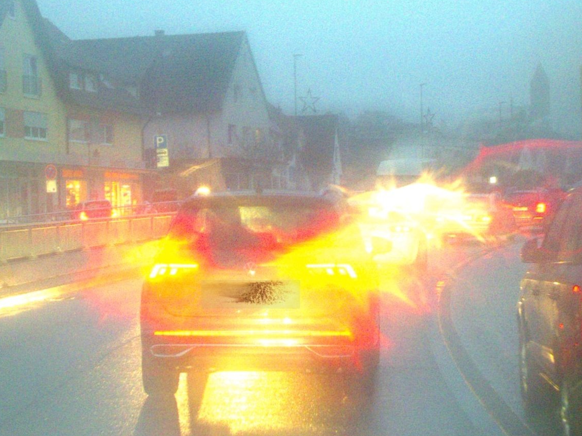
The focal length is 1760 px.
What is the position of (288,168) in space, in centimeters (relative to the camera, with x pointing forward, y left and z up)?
(1269, 2, 35)

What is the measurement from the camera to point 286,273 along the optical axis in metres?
12.7

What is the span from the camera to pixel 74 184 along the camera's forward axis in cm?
7138

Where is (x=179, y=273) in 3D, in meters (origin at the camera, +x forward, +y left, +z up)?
(12.73, 0.81, -0.40)

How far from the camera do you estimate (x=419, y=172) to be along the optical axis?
65218 mm

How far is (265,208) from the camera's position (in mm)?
12955

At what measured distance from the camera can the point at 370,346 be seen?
41.6ft

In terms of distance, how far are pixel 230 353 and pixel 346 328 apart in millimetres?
856

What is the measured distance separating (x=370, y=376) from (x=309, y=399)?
48 cm

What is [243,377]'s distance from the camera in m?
12.6

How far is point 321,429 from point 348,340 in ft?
2.19

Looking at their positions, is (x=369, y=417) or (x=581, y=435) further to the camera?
(x=369, y=417)

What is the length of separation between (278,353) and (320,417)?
0.55m

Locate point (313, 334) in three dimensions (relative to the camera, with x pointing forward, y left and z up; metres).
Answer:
(12.59, -0.16, -0.83)

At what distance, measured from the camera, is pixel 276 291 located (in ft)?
41.7

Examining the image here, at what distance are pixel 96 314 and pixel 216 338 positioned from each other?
882mm

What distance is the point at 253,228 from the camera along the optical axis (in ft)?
41.6

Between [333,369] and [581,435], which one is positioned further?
[333,369]

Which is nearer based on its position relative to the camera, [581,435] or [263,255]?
[581,435]

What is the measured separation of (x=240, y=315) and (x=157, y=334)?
61 centimetres

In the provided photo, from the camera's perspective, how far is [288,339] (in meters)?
12.5
